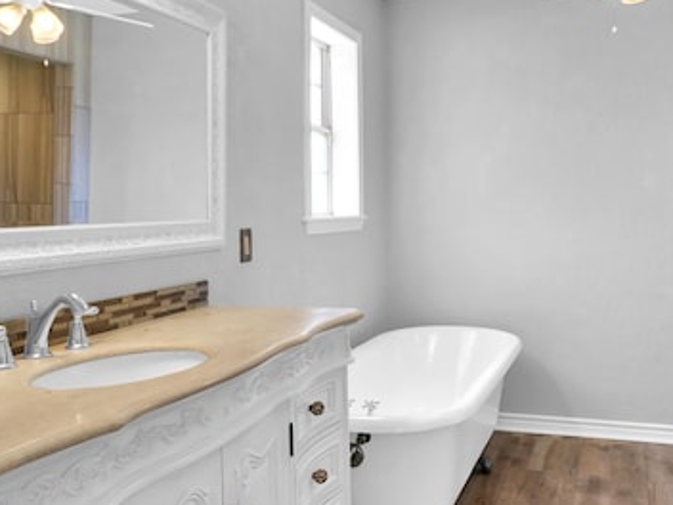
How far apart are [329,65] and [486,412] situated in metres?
1.96

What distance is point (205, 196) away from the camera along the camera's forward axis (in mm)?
2380

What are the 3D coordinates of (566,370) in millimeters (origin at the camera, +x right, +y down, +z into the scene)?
(1307, 667, 3731)

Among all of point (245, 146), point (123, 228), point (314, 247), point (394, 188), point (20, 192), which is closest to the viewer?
point (20, 192)

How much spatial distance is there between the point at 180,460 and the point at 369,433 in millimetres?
1079

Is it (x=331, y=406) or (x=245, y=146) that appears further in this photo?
(x=245, y=146)

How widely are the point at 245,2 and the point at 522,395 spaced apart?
259cm

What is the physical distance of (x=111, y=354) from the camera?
1.72m

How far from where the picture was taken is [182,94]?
7.38 ft

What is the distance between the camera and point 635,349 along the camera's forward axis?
3.57m

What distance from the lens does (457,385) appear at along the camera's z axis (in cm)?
361

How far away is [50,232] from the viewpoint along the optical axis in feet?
5.93

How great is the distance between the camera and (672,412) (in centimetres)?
352

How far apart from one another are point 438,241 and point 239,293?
1715 millimetres

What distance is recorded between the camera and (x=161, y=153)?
2.17 m

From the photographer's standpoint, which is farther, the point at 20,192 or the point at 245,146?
the point at 245,146

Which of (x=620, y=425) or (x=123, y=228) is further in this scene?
(x=620, y=425)

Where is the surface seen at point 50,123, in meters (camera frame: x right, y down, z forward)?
(-0.70, -0.33, 1.79)

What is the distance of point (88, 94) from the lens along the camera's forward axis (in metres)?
1.89

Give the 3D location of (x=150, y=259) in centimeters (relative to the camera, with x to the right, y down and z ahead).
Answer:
(-55, 2, 215)

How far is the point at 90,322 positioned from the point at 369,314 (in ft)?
6.95

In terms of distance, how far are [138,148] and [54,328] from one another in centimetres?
57

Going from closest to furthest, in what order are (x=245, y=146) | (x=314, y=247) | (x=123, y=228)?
(x=123, y=228), (x=245, y=146), (x=314, y=247)
